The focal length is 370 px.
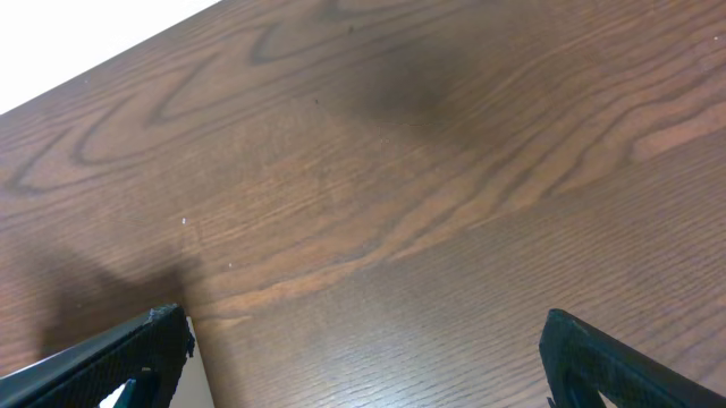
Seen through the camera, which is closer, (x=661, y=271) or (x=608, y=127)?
(x=661, y=271)

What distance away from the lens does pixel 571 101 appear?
0.325 metres

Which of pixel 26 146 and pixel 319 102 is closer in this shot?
pixel 319 102

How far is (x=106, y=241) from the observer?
394 millimetres

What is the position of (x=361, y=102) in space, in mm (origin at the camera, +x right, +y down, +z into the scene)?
(2, -99, 364)

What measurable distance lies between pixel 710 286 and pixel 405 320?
0.235 meters

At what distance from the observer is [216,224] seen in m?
0.371

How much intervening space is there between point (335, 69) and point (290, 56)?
0.175 ft

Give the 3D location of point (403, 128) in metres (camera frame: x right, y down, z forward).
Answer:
(0.042, -0.070, 0.351)

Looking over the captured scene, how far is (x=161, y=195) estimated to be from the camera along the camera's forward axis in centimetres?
39.1

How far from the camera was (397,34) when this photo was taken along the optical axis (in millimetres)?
371

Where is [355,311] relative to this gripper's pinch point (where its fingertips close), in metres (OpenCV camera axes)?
(-0.003, 0.062, 0.234)

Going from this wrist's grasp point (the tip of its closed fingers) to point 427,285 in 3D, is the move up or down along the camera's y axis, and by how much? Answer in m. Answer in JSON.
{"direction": "down", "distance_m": 0.037}

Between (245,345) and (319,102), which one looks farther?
(319,102)

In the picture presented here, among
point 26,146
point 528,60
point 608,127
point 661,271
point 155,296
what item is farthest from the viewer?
point 26,146

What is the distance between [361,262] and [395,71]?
0.619 feet

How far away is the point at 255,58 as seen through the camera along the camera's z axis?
0.399 m

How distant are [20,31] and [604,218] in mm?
580

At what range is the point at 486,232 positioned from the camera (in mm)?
318

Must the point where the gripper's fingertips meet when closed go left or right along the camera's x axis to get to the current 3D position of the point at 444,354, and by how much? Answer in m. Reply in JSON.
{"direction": "right", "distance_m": 0.071}

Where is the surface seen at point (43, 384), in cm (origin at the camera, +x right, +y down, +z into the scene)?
(-5.2, 3.0, 6.0)

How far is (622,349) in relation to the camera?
71 millimetres

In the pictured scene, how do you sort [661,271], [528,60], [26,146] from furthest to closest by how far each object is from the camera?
[26,146] → [528,60] → [661,271]

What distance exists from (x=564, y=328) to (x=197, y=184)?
37.2 centimetres

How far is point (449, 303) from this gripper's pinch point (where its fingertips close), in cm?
23.8

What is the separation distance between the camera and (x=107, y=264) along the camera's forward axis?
1.274 ft

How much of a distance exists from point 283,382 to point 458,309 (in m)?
0.170
